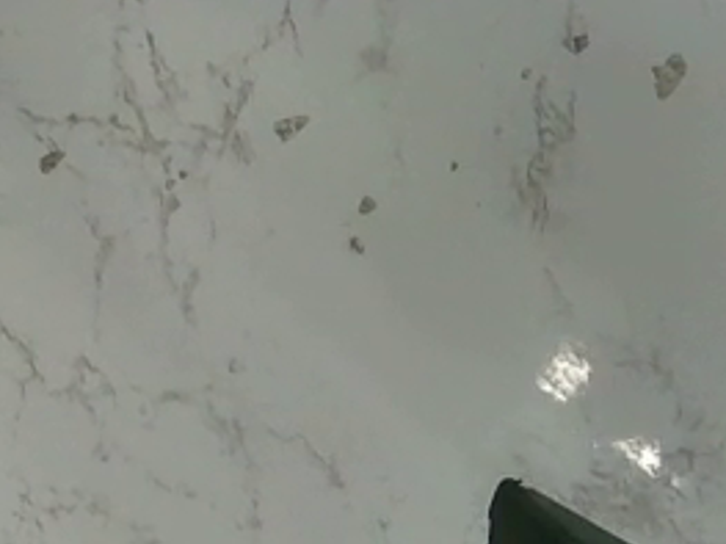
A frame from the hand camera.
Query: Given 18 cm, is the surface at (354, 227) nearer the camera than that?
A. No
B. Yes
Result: A
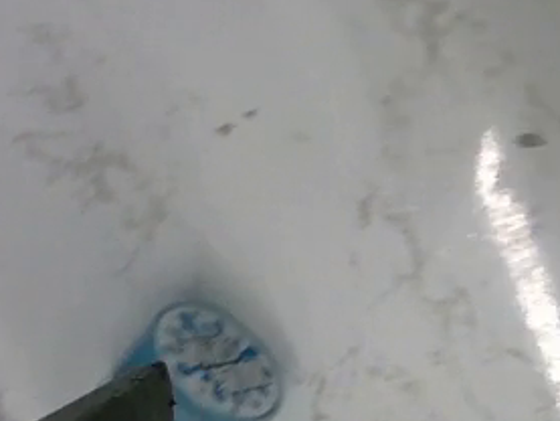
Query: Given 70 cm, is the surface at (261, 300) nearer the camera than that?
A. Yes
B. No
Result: A
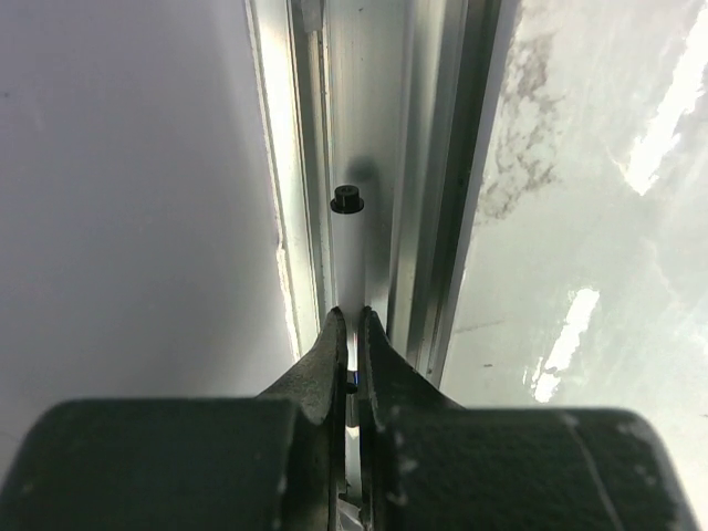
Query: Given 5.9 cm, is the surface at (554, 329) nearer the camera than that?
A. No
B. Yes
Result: A
